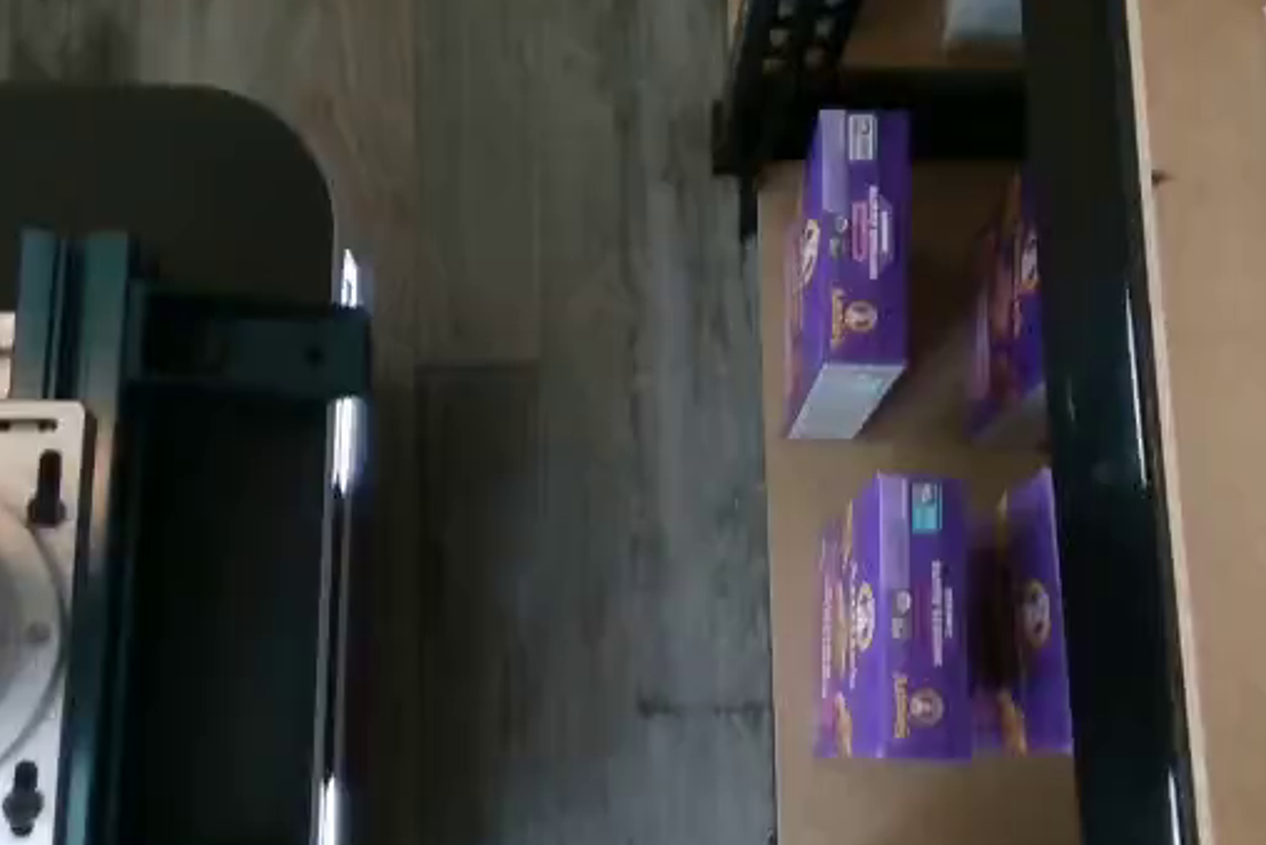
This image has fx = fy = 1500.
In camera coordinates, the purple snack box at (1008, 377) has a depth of 86.5 cm.
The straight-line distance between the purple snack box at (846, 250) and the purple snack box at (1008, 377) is 14.7 cm.
